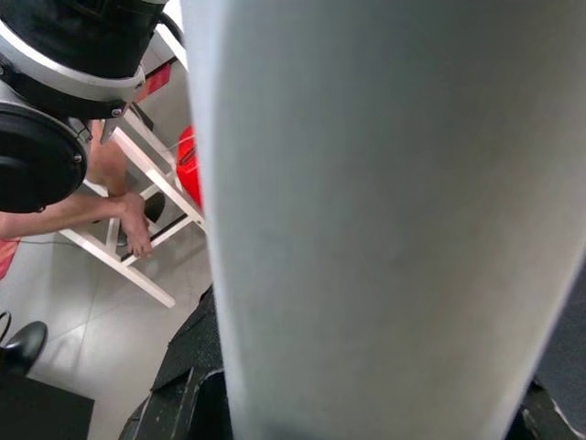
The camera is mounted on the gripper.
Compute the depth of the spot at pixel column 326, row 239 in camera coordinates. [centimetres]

5.0 cm

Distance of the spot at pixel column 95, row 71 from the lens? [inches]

6.8 in

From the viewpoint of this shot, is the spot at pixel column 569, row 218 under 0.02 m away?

No

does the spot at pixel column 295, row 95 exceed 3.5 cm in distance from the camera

Yes

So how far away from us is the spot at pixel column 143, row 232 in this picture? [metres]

0.991 m

